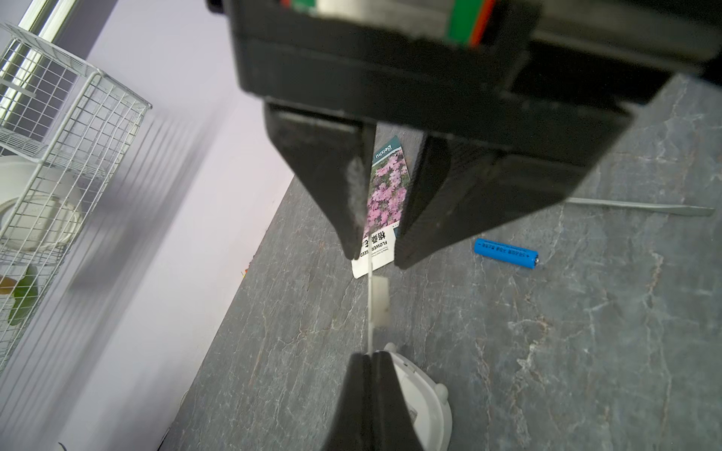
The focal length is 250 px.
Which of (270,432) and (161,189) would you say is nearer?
(270,432)

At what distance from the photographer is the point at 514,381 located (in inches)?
7.51

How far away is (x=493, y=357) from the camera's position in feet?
0.67

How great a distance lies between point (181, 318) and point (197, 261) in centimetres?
12.1

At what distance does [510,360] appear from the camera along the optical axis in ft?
0.65

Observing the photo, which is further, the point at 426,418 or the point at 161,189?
the point at 161,189

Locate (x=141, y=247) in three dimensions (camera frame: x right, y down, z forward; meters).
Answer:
(-0.420, 0.044, 0.477)

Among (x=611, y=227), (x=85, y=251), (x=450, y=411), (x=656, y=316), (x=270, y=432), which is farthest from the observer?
(x=85, y=251)

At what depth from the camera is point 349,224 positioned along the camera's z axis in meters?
0.09

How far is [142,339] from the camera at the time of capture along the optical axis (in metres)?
0.51

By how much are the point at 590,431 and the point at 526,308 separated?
74 mm

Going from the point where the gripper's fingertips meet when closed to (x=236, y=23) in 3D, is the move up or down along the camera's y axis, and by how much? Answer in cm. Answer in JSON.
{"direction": "up", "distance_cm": 7.6}

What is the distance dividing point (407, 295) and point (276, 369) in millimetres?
241

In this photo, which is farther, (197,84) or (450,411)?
(197,84)

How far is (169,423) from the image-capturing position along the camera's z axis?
571mm

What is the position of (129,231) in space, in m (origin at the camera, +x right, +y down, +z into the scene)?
(-0.429, 0.015, 0.463)

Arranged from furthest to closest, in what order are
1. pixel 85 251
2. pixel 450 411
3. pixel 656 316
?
1. pixel 85 251
2. pixel 450 411
3. pixel 656 316

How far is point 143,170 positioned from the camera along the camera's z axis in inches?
17.94

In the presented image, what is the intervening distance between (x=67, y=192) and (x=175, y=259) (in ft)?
0.78

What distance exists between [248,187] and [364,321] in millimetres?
410

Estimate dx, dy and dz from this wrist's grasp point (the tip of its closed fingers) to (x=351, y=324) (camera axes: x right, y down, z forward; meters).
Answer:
(-0.015, 0.067, 0.217)

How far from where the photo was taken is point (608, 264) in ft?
0.59

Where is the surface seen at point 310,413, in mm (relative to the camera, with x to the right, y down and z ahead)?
(-65, 215, 305)

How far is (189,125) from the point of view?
18.93 inches

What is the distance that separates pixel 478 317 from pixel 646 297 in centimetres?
10.6

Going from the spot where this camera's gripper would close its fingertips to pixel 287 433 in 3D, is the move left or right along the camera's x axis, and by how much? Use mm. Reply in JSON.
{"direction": "left", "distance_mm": 97}

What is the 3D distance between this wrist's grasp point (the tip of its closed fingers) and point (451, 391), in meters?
0.17
